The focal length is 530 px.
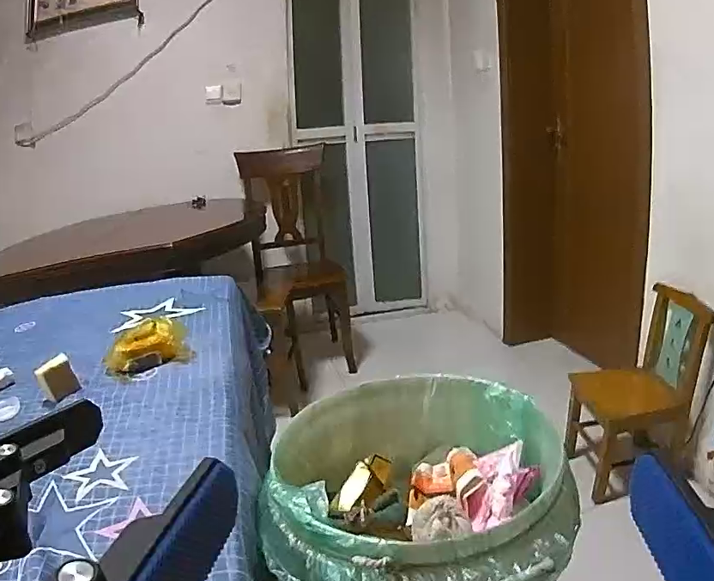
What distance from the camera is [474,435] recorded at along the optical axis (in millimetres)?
487

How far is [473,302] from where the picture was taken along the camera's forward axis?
2.590 meters

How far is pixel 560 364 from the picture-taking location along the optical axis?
2008 mm

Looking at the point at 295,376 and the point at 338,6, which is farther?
the point at 338,6

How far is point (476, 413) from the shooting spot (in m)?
0.483

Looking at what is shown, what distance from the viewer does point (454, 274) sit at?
9.048 ft

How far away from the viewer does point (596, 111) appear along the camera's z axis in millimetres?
1702

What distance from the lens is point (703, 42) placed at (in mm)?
973

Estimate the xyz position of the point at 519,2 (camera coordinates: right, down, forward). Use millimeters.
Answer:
(620, -1201, 1860)

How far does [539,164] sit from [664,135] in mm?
878

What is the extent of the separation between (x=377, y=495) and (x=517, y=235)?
1.866 metres

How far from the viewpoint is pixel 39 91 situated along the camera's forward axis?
2.073 metres

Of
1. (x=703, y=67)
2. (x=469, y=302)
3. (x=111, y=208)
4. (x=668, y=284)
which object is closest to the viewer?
(x=703, y=67)

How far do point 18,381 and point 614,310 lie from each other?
6.039 feet

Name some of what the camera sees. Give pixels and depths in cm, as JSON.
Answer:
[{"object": "small wooden chair", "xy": [646, 396], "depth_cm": 117.4}, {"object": "yellow sponge block", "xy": [58, 376], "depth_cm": 50.8}, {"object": "yellow crinkled wrapper", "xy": [148, 351], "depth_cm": 57.3}, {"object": "brown round table", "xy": [131, 246], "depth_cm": 136.2}, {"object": "white bottle cap", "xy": [4, 411], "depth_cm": 49.1}, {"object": "green-lined trash bin", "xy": [543, 529], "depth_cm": 30.0}]

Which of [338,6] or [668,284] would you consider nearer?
[668,284]

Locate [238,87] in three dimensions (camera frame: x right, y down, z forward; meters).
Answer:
(-0.577, -0.945, 2.298)

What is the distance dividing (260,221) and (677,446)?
55.17 inches
